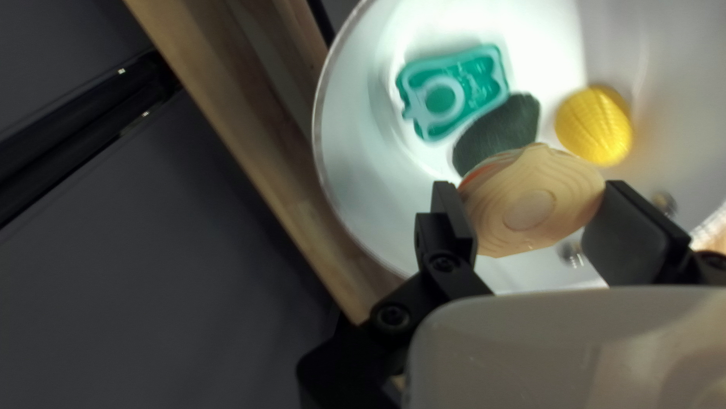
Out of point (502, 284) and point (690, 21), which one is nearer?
point (690, 21)

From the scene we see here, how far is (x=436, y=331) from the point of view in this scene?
74mm

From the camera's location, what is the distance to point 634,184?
219 mm

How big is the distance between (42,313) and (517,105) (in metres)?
0.361

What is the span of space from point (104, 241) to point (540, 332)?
0.379 metres

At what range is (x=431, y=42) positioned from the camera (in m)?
0.228

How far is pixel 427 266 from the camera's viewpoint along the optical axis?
0.109 meters

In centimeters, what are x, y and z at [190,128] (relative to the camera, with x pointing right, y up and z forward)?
(-19.9, 9.3, 46.3)

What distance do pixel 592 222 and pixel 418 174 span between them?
5.30 inches

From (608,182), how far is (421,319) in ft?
0.310

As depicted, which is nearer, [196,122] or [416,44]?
[416,44]

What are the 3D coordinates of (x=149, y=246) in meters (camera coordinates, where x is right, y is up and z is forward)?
(-0.205, -0.036, 0.388)

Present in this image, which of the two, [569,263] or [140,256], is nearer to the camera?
[569,263]

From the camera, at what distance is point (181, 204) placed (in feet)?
1.417

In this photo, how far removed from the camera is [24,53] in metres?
0.317

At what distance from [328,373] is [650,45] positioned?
0.227m

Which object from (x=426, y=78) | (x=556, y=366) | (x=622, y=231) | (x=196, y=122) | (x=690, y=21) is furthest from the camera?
(x=196, y=122)

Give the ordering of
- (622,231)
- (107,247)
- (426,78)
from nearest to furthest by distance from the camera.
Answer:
(622,231)
(426,78)
(107,247)

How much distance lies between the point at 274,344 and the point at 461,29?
438 millimetres

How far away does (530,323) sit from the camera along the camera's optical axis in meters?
0.073

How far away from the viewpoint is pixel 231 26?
0.330 m

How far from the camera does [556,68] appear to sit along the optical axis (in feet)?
0.744

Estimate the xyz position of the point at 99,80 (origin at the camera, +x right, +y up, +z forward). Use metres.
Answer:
(-0.241, 0.117, 0.368)
